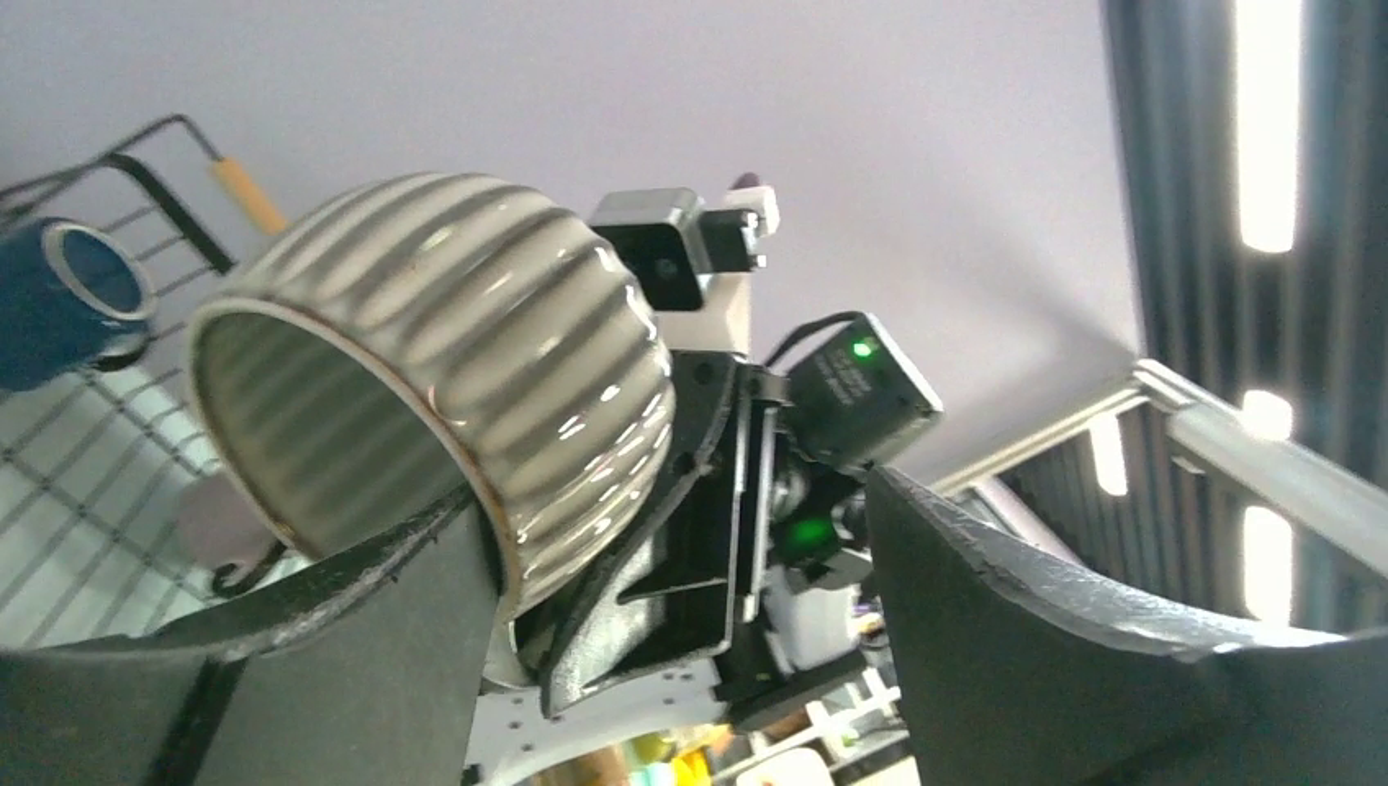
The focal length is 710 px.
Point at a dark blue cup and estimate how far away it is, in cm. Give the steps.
Position in the image: (74, 287)
Edges: (77, 225), (77, 367)
Apparent size = 367 - 225 = 142 px
Real size ≈ 9.2 cm
Depth = focal length · real size / apparent size = 710 · 9.2 / 142 = 46.0 cm
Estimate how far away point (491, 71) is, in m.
0.596
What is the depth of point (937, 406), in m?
0.303
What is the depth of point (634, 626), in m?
0.215
